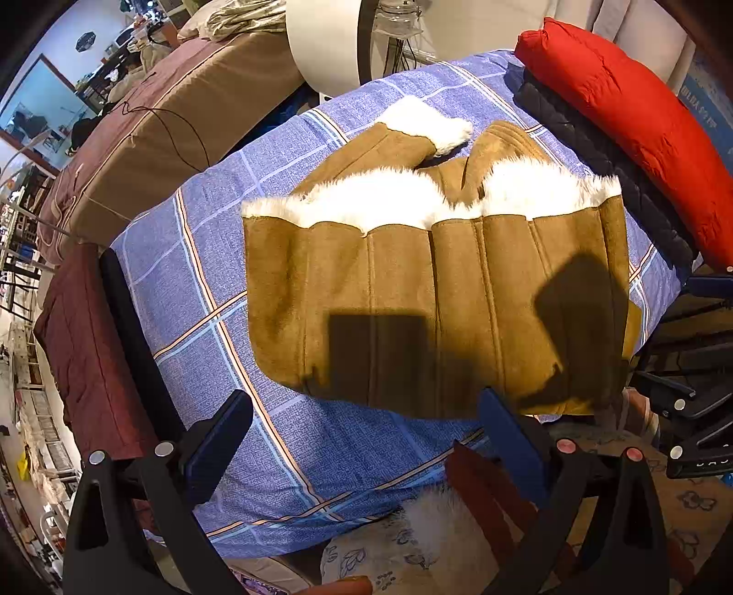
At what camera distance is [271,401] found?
33.8 centimetres

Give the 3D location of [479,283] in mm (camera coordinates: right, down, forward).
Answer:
(96, -19, 224)

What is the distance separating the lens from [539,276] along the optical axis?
0.21 m

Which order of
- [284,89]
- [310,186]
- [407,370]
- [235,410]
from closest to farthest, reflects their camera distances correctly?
[235,410] → [407,370] → [310,186] → [284,89]

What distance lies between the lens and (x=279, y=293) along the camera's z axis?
263mm

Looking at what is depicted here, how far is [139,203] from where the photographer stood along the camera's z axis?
0.82m

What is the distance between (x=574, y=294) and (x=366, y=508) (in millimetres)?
353

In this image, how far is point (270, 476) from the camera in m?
0.31

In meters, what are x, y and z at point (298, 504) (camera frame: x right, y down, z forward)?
(-0.093, 0.269, 0.305)

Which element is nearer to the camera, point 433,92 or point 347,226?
point 347,226

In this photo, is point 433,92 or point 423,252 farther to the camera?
point 433,92

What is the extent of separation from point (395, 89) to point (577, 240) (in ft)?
1.35

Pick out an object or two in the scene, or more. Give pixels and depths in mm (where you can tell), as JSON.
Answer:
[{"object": "blue checked bed", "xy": [193, 284], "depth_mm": 376}, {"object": "coat", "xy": [435, 298]}]

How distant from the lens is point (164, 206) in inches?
16.41

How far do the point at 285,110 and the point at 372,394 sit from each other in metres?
1.45

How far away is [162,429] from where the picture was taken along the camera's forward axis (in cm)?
31.0

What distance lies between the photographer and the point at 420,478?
30.4cm

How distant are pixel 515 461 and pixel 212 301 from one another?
0.41m
